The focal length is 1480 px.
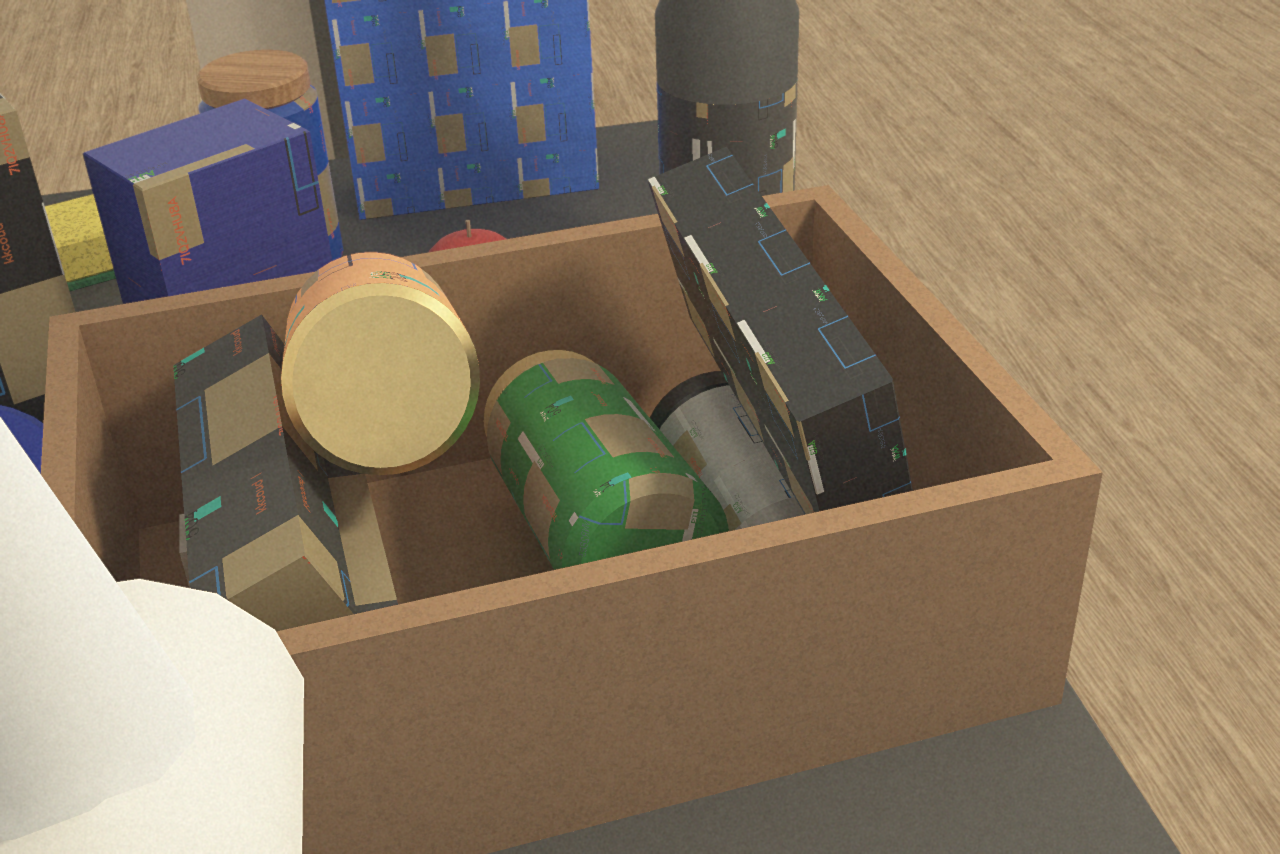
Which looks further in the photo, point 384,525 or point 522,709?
point 384,525

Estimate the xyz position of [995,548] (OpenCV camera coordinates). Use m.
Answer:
(0.133, 0.045, 0.552)

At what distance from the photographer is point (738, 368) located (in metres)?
0.62

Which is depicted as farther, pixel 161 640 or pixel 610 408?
pixel 610 408

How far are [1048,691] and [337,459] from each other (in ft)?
0.99

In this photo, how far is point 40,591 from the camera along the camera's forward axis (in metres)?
0.28

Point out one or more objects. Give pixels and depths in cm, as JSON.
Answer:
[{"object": "can", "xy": [377, 365], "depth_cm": 55.2}]

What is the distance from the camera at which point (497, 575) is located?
2.265 feet

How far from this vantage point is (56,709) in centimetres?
28.0

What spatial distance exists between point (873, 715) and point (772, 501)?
0.315ft

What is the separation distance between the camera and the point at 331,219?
92.8 cm

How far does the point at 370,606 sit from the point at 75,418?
0.505 ft

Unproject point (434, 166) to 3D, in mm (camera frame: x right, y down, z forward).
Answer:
(-138, -175, 994)

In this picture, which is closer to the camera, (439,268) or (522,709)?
(522,709)

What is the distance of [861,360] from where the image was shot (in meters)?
0.54

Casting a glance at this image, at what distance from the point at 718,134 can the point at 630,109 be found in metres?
2.34

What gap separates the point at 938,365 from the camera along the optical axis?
2.087ft

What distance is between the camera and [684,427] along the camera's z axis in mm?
674
